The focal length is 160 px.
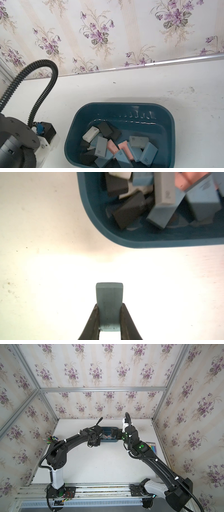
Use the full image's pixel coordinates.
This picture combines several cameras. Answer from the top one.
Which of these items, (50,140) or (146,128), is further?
(146,128)

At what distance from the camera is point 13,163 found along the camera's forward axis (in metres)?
0.162

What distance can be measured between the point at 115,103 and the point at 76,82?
26.5cm

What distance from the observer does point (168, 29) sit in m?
0.540

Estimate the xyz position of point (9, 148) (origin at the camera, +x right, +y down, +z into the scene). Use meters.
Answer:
(-0.113, 0.067, 0.160)

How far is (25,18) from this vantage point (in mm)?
561

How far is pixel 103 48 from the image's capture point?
0.608 metres

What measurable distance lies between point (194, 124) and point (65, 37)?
1.549 ft

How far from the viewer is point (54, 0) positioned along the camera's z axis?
509 mm

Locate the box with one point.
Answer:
(169,143)

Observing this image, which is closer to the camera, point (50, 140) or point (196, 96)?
point (50, 140)

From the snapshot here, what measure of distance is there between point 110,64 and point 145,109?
0.279 m

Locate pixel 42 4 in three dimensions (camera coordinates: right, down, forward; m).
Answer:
(-0.234, -0.247, 0.523)

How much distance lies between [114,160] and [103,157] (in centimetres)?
3.5

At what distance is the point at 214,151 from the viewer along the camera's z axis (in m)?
0.379

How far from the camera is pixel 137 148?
1.311ft

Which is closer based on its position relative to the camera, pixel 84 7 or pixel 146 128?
pixel 146 128

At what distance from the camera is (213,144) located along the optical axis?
15.28 inches
